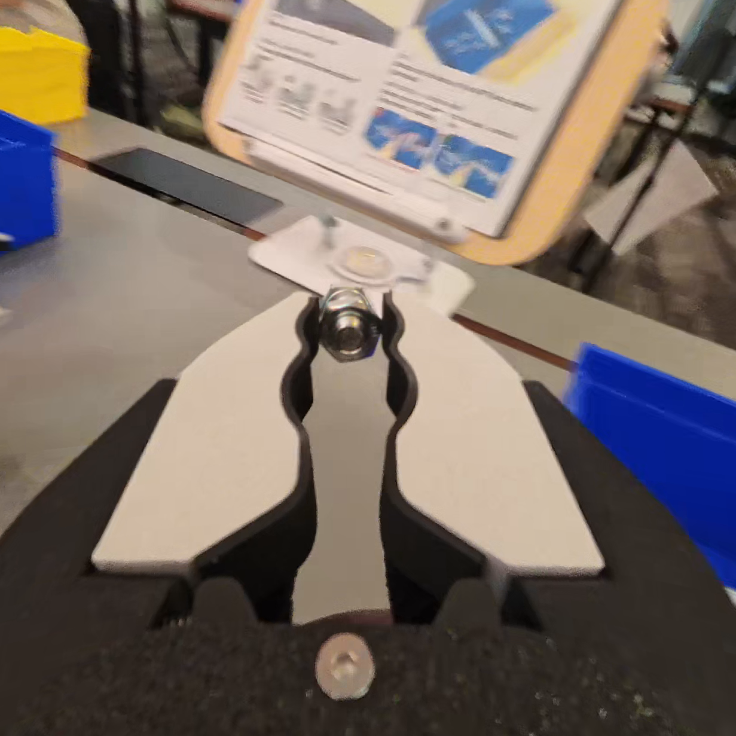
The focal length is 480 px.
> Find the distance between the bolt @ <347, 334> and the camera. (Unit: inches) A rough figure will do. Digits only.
5
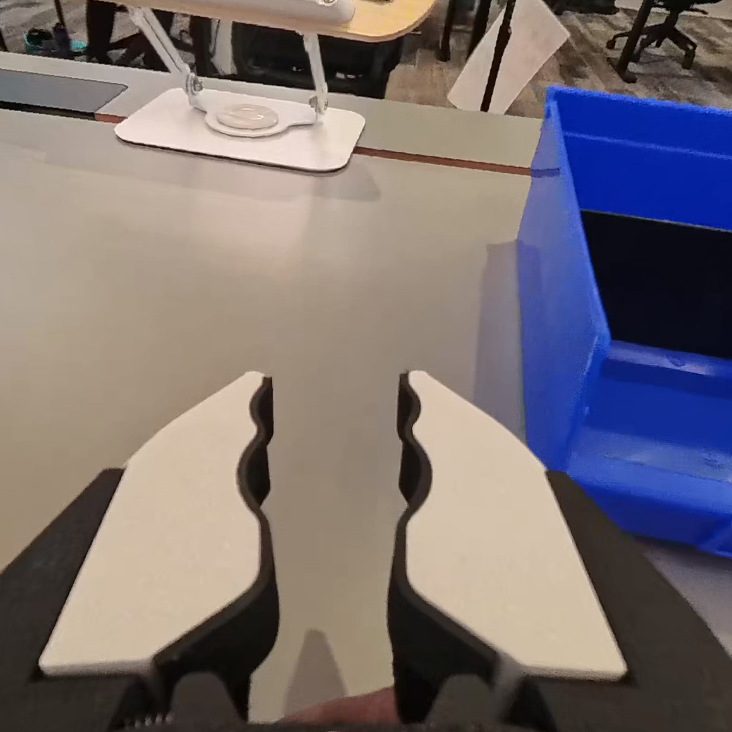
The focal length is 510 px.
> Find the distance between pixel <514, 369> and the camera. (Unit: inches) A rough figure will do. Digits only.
12
